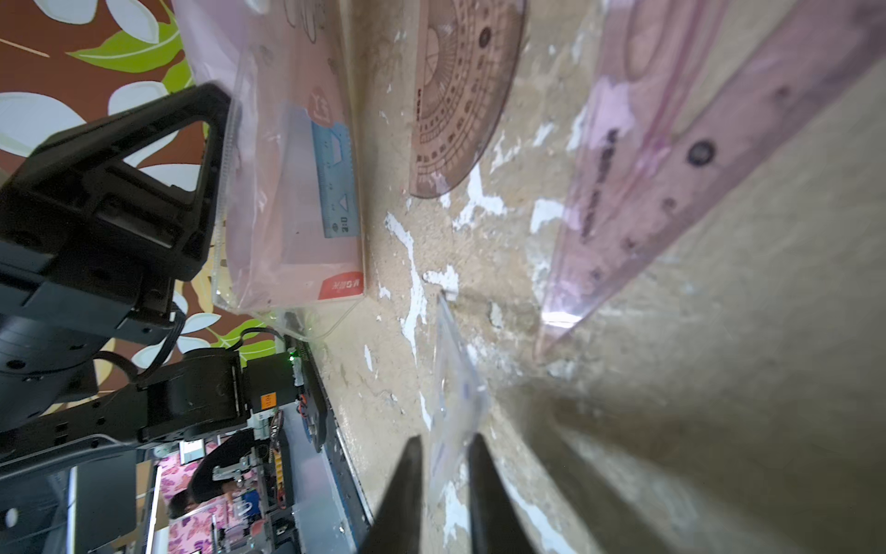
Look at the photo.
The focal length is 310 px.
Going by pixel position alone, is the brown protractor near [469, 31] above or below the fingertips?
Above.
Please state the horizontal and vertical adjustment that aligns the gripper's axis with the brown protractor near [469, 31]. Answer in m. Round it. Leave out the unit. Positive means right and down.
(0.01, -0.11)
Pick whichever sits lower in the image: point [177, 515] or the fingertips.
Point [177, 515].
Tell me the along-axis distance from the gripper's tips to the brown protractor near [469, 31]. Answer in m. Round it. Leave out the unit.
0.06
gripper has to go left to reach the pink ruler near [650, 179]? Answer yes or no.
No.
